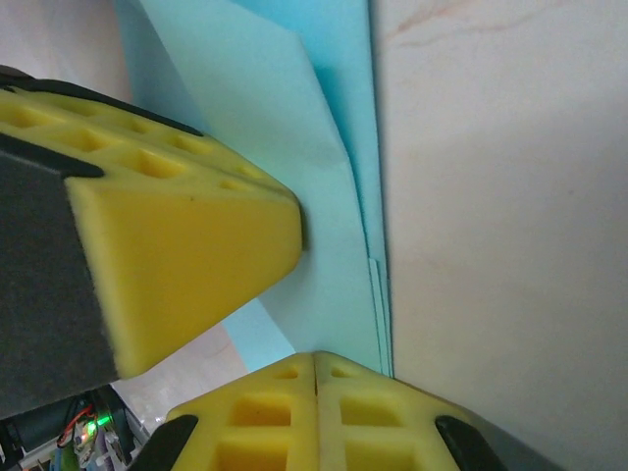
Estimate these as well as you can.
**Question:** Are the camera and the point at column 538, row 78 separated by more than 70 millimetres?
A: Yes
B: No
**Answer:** B

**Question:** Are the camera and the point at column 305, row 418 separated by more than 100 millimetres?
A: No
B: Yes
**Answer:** A

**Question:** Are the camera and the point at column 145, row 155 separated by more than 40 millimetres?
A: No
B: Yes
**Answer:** B

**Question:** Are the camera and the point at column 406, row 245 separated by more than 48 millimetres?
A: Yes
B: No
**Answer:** A

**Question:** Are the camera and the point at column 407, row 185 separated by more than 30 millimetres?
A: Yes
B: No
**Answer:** A

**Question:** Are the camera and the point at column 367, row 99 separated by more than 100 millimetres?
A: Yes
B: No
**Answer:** B

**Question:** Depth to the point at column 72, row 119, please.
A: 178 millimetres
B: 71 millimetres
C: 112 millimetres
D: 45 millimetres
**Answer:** B

